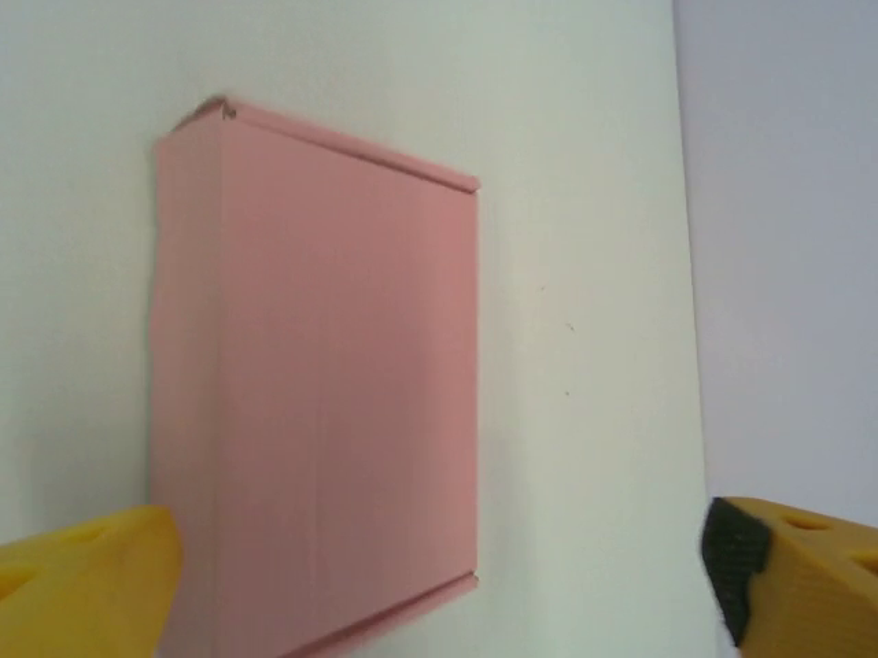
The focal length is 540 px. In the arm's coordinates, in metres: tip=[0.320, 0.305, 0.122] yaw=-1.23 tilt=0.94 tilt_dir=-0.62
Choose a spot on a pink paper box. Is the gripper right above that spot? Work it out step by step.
Pink paper box: pixel (312, 329)
Going straight down, the gripper lands at: (263, 474)
Error right in the image ≈ 0.015 m
Error up in the image ≈ 0.037 m
Image right, in the arm's axes = (cos(yaw), sin(yaw)) = (cos(-1.23), sin(-1.23)) = (0.334, -0.942)
Image up, in the arm's axes = (-sin(yaw), cos(yaw)) = (0.942, 0.334)
Move = error right × image right + error up × image up = 0.015 × (0.334, -0.942) + 0.037 × (0.942, 0.334) = (0.040, -0.002) m
Target = tip + move = (0.320, 0.305) + (0.040, -0.002) = (0.360, 0.303) m
Length of the move = √(0.040² + (-0.002)²) = 0.040 m
Lined up (within 0.02 m)? 0.040 ≥ 0.02, so no
